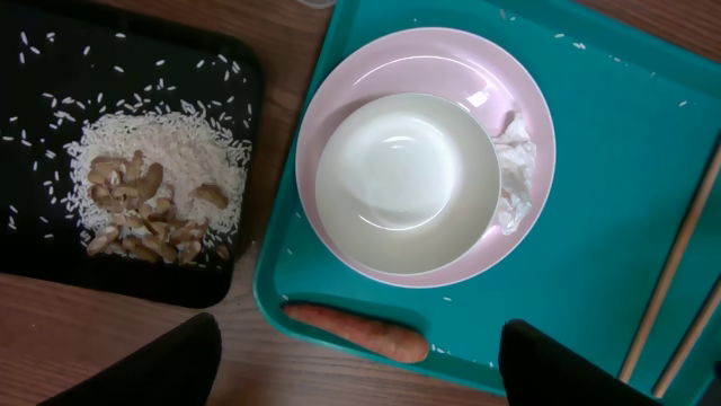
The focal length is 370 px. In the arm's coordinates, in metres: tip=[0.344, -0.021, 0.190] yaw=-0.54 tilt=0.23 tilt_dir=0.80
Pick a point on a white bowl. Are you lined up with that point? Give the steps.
White bowl: at (406, 186)
Going straight down, the gripper lands at: (347, 192)
Gap right in the image: about 0.044 m
Gap up in the image: about 0.004 m
Image right, in the arm's axes = (cos(yaw), sin(yaw)) = (cos(-0.54), sin(-0.54)) = (0.858, -0.514)
Image up, in the arm's axes = (-sin(yaw), cos(yaw)) = (0.514, 0.858)
Move = gap right * image right + gap up * image up = 0.044 * (0.858, -0.514) + 0.004 * (0.514, 0.858) = (0.040, -0.019) m
New position = tip + move = (0.344, -0.021) + (0.040, -0.019) = (0.384, -0.040) m
Length of the move = sqrt(0.040^2 + (-0.019)^2) = 0.044 m
Lined up (within 0.02 m)? 0.044 >= 0.02, so no
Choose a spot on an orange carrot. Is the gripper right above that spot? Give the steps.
Orange carrot: at (358, 331)
Going straight down, the gripper lands at: (347, 192)
Gap right in the image: about 0.009 m
Gap up in the image: about -0.111 m
Image right, in the arm's axes = (cos(yaw), sin(yaw)) = (cos(-0.54), sin(-0.54)) = (0.858, -0.514)
Image up, in the arm's axes = (-sin(yaw), cos(yaw)) = (0.514, 0.858)
Move = gap right * image right + gap up * image up = 0.009 * (0.858, -0.514) + (-0.111) * (0.514, 0.858) = (-0.049, -0.100) m
New position = tip + move = (0.344, -0.021) + (-0.049, -0.100) = (0.295, -0.121) m
Length of the move = sqrt((-0.049)^2 + (-0.100)^2) = 0.111 m
Lined up (within 0.02 m)? 0.111 >= 0.02, so no
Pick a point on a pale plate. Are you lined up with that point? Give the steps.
Pale plate: at (339, 113)
Going straight down, the gripper lands at: (347, 192)
Gap right in the image: about -0.006 m
Gap up in the image: about 0.058 m
Image right, in the arm's axes = (cos(yaw), sin(yaw)) = (cos(-0.54), sin(-0.54)) = (0.858, -0.514)
Image up, in the arm's axes = (-sin(yaw), cos(yaw)) = (0.514, 0.858)
Move = gap right * image right + gap up * image up = -0.006 * (0.858, -0.514) + 0.058 * (0.514, 0.858) = (0.025, 0.053) m
New position = tip + move = (0.344, -0.021) + (0.025, 0.053) = (0.369, 0.032) m
Length of the move = sqrt(0.025^2 + 0.053^2) = 0.059 m
Lined up (within 0.02 m)? 0.059 >= 0.02, so no
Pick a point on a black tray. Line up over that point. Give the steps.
Black tray: at (34, 135)
Going straight down, the gripper lands at: (347, 192)
Gap right in the image: about -0.230 m
Gap up in the image: about 0.041 m
Image right, in the arm's axes = (cos(yaw), sin(yaw)) = (cos(-0.54), sin(-0.54)) = (0.858, -0.514)
Image up, in the arm's axes = (-sin(yaw), cos(yaw)) = (0.514, 0.858)
Move = gap right * image right + gap up * image up = -0.230 * (0.858, -0.514) + 0.041 * (0.514, 0.858) = (-0.176, 0.153) m
New position = tip + move = (0.344, -0.021) + (-0.176, 0.153) = (0.168, 0.132) m
Length of the move = sqrt((-0.176)^2 + 0.153^2) = 0.233 m
Already lined up (within 0.02 m)? 0.233 >= 0.02, so no
